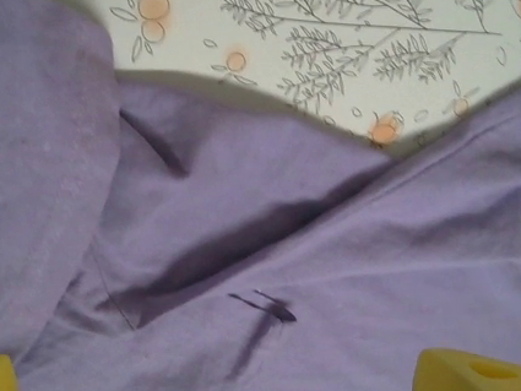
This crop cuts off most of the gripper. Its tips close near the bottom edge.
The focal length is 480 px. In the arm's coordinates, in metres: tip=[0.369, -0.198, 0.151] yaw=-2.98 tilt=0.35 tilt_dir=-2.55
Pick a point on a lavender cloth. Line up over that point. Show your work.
Lavender cloth: pixel (87, 221)
Going straight down, the gripper lands at: (126, 201)
Offset right in the picture ≈ -0.017 m
Offset up in the picture ≈ -0.005 m
Picture right, in the arm's axes = (cos(yaw), sin(yaw)) = (cos(-2.98), sin(-2.98)) = (-0.987, -0.161)
Picture up, in the arm's axes = (-sin(yaw), cos(yaw)) = (0.161, -0.987)
Move = offset right × picture right + offset up × picture up = -0.017 × (-0.987, -0.161) + (-0.005) × (0.161, -0.987) = (0.016, 0.008) m
Goal = tip + move = (0.369, -0.198) + (0.016, 0.008) = (0.385, -0.190) m
Length of the move = √(0.016² + 0.008²) = 0.018 m
Lined up before moving (within 0.02 m)? 0.018 < 0.02, so yes
